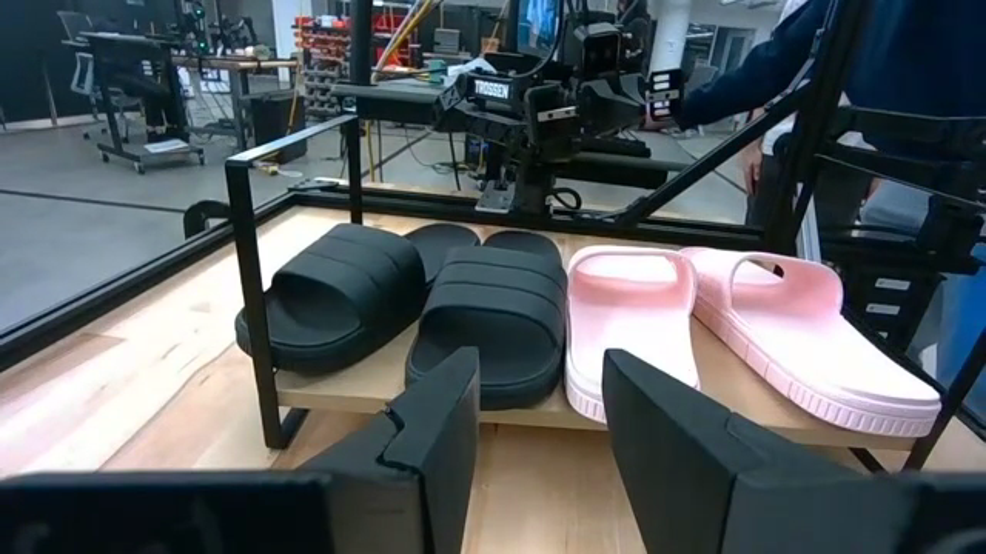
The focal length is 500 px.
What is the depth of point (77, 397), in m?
0.40
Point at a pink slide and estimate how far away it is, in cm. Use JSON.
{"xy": [772, 314], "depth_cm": 40.4}
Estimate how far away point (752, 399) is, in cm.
32.7
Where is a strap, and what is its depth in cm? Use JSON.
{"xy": [456, 297], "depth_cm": 31.6}
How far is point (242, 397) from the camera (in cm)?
41.2
